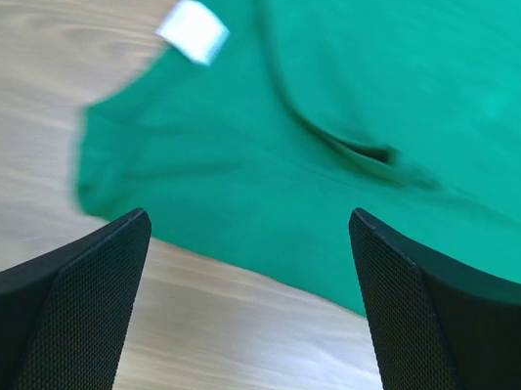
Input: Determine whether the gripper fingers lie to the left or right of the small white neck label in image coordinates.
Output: right
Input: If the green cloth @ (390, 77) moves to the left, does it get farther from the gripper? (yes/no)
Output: No.
